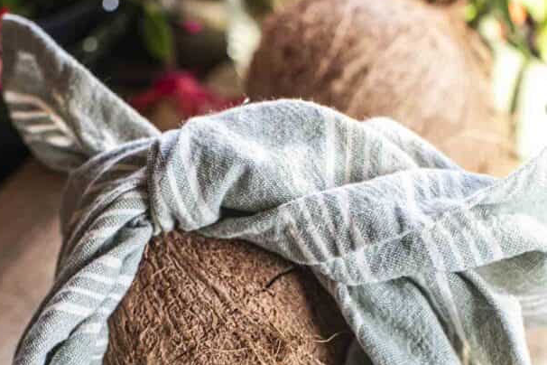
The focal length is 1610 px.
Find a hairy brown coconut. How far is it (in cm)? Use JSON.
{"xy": [386, 69], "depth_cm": 73.8}
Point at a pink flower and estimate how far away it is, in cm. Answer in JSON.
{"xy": [183, 95], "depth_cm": 84.5}
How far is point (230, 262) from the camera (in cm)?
59.5
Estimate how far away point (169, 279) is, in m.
0.595
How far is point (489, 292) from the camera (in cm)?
58.7
